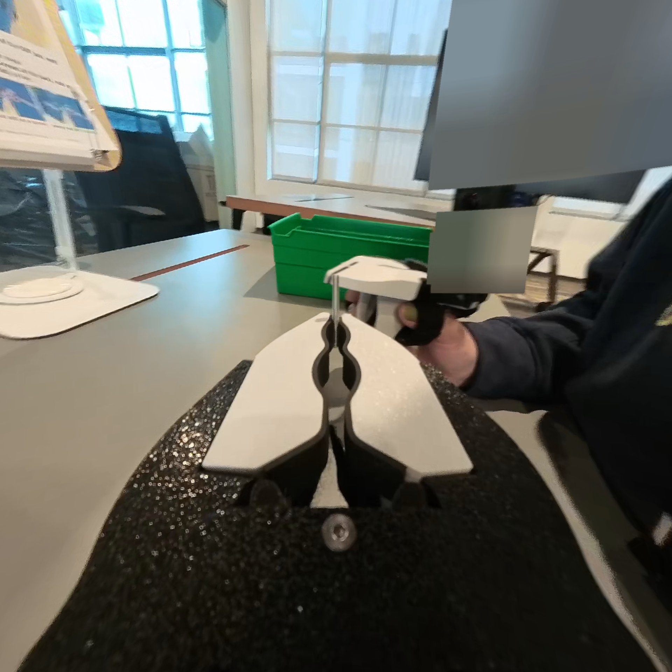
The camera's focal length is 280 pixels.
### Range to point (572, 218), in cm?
333.8

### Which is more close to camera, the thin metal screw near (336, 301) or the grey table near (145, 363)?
thin metal screw

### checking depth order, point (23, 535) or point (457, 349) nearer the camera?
point (23, 535)

